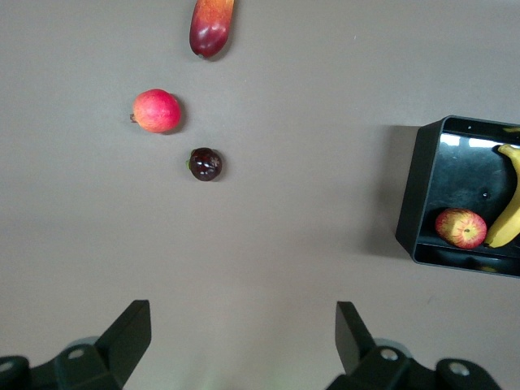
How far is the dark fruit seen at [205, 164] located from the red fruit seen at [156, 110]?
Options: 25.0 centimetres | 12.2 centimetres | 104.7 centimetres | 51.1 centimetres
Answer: 12.2 centimetres
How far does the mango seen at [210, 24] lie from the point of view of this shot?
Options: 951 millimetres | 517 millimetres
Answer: 517 millimetres
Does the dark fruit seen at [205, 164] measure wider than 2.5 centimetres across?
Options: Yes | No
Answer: Yes
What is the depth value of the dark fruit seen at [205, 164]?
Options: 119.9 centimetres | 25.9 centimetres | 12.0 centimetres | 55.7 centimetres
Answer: 55.7 centimetres
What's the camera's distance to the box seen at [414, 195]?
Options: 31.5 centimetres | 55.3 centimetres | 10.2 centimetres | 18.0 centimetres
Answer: 55.3 centimetres
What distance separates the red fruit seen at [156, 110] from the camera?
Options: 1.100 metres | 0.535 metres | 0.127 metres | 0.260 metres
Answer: 0.535 metres
